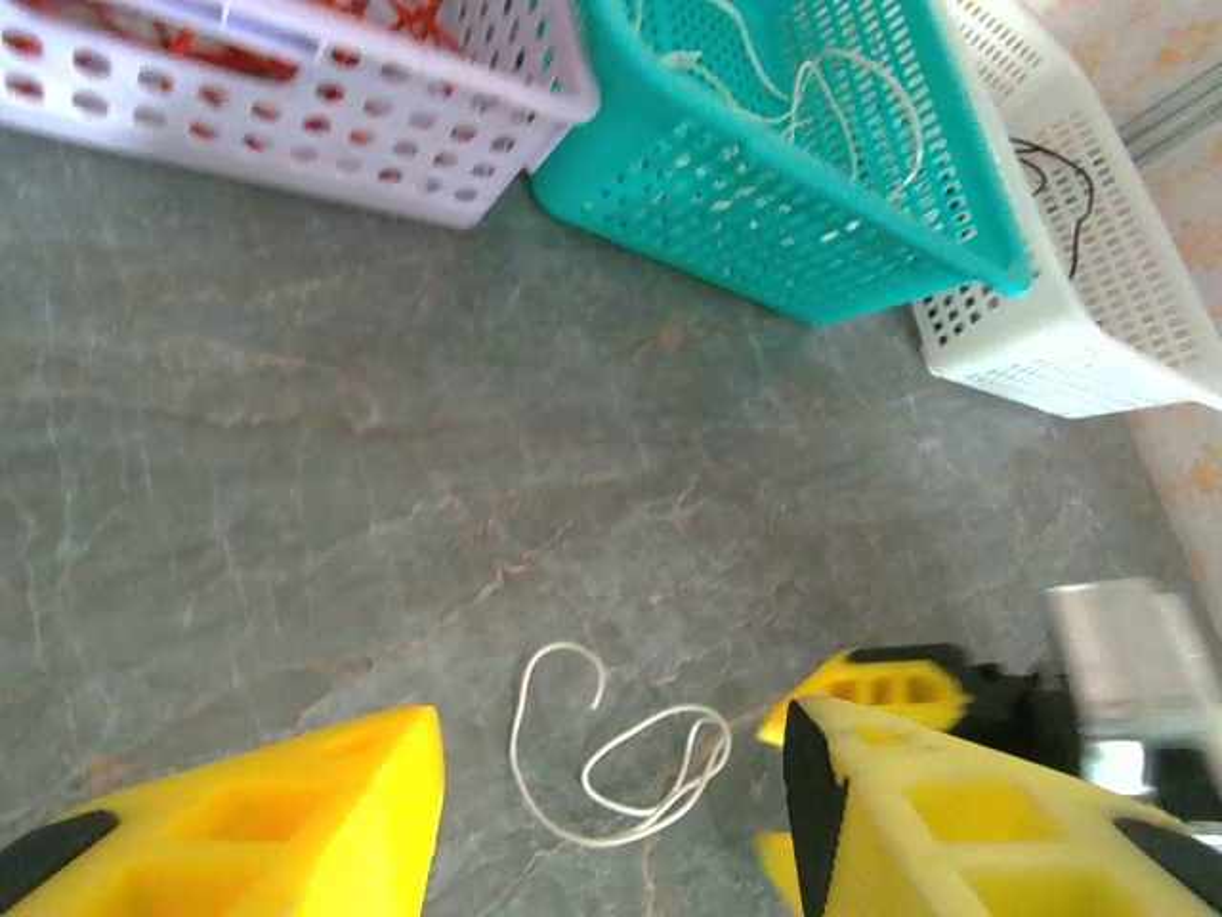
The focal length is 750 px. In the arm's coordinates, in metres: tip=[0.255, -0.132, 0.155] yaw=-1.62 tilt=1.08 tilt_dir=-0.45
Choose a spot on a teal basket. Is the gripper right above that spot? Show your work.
Teal basket: pixel (697, 186)
Where the gripper would land: (293, 804)
Gap right in the image ≈ 0.095 m
Gap up in the image ≈ 0.225 m
Image right, in the arm's axes = (cos(yaw), sin(yaw)) = (cos(-1.62), sin(-1.62)) = (-0.049, -0.999)
Image up, in the arm's axes = (-sin(yaw), cos(yaw)) = (0.999, -0.049)
Move = gap right * image right + gap up * image up = 0.095 * (-0.049, -0.999) + 0.225 * (0.999, -0.049) = (0.220, -0.106) m
Target = tip + move = (0.255, -0.132) + (0.220, -0.106) = (0.475, -0.238) m
Distance to move = sqrt(0.220^2 + (-0.106)^2) = 0.244 m
Lined up (within 0.02 m)? 0.244 >= 0.02, so no
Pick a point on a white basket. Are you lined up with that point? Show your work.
White basket: pixel (388, 123)
Where the gripper would land: (293, 804)
Gap right in the image ≈ -0.023 m, ignoring height (the point only appears right of the landing spot because of the viewpoint)
Gap up in the image ≈ 0.195 m
Image right, in the arm's axes = (cos(yaw), sin(yaw)) = (cos(-1.62), sin(-1.62)) = (-0.049, -0.999)
Image up, in the arm's axes = (-sin(yaw), cos(yaw)) = (0.999, -0.049)
Move = gap right * image right + gap up * image up = -0.023 * (-0.049, -0.999) + 0.195 * (0.999, -0.049) = (0.196, 0.013) m
Target = tip + move = (0.255, -0.132) + (0.196, 0.013) = (0.451, -0.119) m
Distance to move = sqrt(0.196^2 + 0.013^2) = 0.196 m
Lined up (within 0.02 m)? 0.196 >= 0.02, so no
